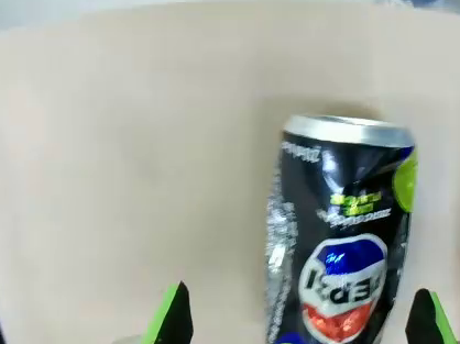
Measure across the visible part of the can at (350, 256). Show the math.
Real span ≈ 5.7 cm
Edge pixels: (266, 247), (403, 263)
Apparent span = √((403 − 266)² + (263 − 247)²) = 138 px
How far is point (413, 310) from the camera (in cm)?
13.8
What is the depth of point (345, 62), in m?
0.169
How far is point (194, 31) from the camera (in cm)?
16.8
